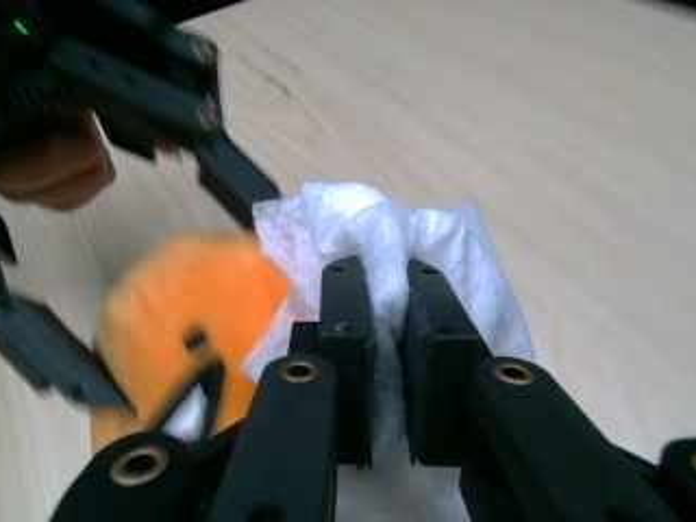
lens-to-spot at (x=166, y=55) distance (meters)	0.14
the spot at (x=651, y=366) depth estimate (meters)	0.21
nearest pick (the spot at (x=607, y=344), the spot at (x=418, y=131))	spot at (x=607, y=344)
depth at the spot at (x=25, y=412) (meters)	0.21
